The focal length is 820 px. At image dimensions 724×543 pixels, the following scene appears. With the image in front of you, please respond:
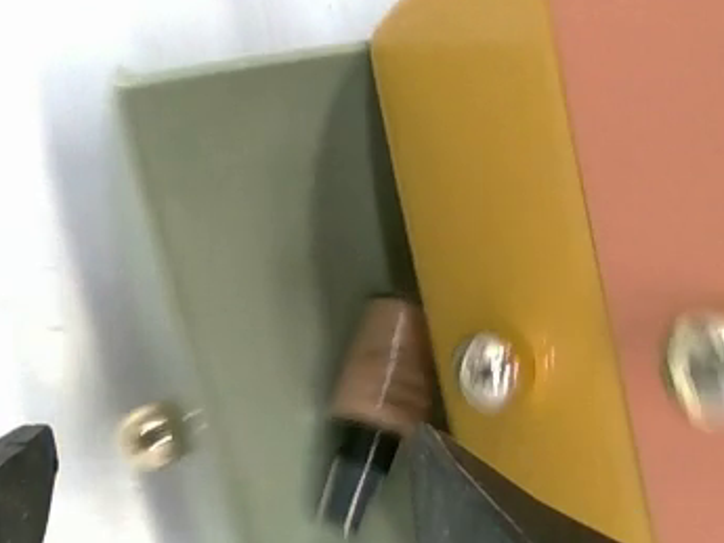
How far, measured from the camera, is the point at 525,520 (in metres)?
0.101

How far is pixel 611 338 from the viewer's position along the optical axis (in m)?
0.206

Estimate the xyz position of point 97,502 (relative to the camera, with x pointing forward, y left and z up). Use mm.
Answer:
(316, 107, -93)

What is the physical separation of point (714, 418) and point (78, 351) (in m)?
0.237

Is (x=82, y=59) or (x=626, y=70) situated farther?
(x=82, y=59)

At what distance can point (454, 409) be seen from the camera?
10.47 inches

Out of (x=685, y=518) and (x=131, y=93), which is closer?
(x=685, y=518)

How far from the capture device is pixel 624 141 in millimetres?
202

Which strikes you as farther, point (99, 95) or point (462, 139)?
point (99, 95)

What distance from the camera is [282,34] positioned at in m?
0.381

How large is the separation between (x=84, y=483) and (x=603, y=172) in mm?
227

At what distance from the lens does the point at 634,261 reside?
20.0 cm

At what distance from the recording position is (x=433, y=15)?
26.4 centimetres

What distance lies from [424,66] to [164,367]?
160mm

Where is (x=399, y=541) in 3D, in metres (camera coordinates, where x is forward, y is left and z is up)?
(0.286, -0.013, -0.096)

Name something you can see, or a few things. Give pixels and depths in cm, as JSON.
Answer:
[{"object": "pulled-out green drawer", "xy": [246, 263], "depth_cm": 27.7}, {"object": "yellow drawer", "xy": [496, 158], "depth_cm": 24.3}, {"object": "brown dark-capped bottle", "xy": [380, 374], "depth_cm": 27.6}]

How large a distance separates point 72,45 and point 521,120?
20.1 centimetres

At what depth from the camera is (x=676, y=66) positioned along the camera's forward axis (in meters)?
0.189
